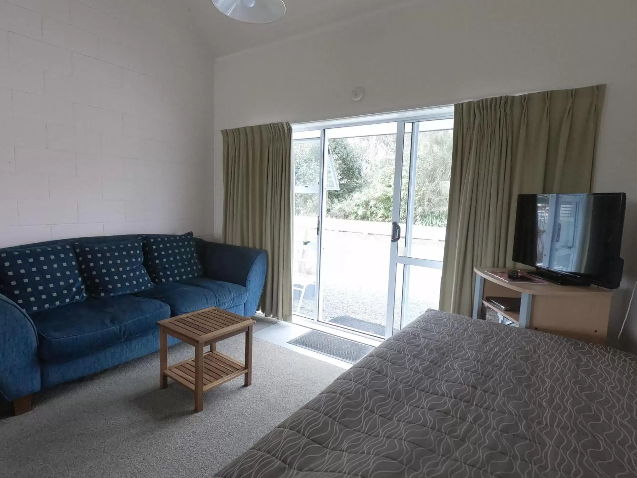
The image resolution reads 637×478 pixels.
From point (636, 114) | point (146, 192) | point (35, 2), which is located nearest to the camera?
point (636, 114)

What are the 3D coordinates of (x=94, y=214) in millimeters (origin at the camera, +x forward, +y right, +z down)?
(3030, -2003, -221)

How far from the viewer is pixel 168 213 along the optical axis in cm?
367

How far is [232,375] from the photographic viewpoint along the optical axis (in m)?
2.31

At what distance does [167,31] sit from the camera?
3430 millimetres

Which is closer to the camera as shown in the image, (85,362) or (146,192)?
(85,362)

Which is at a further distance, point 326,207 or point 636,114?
point 326,207

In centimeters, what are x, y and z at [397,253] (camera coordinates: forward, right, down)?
(313, 70, 12)

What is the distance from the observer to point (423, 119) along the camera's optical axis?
114 inches

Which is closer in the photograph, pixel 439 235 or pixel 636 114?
pixel 636 114

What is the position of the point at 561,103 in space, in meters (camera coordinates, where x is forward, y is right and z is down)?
(2.23, 1.54, -0.86)

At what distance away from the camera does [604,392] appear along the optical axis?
131 cm

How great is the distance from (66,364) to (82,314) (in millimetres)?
316

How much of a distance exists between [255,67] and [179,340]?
2797 millimetres

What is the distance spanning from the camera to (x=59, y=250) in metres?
2.54

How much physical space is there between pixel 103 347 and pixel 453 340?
2134 mm

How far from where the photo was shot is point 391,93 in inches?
112

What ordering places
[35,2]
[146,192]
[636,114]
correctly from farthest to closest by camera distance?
[146,192], [35,2], [636,114]

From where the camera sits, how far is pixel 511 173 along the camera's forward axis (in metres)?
2.43

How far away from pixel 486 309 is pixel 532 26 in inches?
75.8

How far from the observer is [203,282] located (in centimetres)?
328

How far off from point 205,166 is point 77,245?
166 cm

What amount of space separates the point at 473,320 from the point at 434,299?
1.06m
